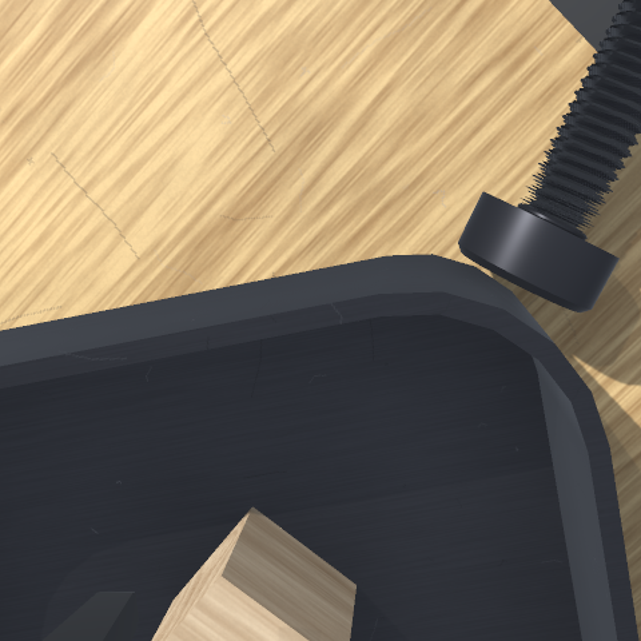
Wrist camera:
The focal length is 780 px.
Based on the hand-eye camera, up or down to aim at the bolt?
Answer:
up
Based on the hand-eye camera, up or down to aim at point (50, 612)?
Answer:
down
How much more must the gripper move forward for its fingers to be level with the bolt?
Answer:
around 2.7 inches
